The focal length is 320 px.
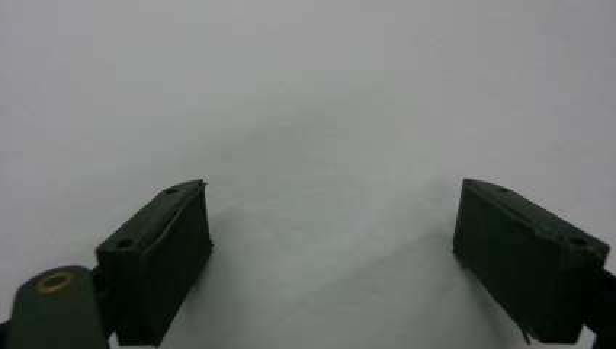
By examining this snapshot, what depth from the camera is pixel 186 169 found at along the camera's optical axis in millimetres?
112

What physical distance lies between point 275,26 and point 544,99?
0.124 m

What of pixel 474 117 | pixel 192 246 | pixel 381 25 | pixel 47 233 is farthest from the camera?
pixel 381 25

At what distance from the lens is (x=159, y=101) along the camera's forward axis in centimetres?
12.7

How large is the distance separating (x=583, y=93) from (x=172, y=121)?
173 millimetres

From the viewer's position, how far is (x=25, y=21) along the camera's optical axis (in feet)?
0.491

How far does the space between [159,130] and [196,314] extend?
0.070 metres

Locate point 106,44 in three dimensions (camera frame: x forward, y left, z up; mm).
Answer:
(143, 92, 60)

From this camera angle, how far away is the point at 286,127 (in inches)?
4.81

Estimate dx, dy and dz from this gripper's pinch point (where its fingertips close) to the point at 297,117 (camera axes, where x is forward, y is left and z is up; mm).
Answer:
(13, 14, 29)

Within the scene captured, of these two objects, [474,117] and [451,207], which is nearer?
[451,207]

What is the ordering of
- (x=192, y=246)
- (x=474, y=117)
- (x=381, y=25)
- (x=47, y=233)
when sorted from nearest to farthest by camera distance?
(x=192, y=246) < (x=47, y=233) < (x=474, y=117) < (x=381, y=25)

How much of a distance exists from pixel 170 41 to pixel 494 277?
0.155 metres

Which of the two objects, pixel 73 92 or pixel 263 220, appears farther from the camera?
pixel 73 92

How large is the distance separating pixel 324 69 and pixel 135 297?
0.113 meters

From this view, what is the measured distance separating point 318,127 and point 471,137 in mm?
60

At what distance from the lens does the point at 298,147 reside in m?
0.118

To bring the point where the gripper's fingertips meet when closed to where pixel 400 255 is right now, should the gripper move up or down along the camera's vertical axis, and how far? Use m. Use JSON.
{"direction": "down", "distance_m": 0.019}

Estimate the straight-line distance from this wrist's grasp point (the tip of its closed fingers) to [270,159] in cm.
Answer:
2.7

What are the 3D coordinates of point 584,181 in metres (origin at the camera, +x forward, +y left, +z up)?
(0.113, -0.101, -0.003)

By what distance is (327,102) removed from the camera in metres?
0.129

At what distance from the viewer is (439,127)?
0.124 m

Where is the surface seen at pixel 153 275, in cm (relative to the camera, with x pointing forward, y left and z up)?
(6.1, 3.0, -2.0)

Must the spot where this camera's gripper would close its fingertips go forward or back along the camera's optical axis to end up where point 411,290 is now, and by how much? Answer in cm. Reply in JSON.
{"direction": "back", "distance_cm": 1.9}

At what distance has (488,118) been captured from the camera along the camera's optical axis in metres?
0.127

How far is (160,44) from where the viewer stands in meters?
0.144
